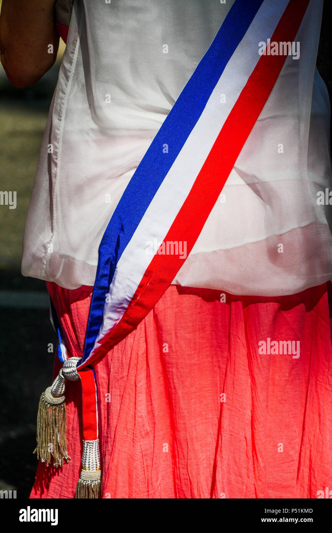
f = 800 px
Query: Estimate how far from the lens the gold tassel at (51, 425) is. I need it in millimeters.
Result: 1045 millimeters.
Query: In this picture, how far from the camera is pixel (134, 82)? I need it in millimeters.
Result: 958 millimeters.
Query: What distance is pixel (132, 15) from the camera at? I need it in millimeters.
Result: 958 millimeters.
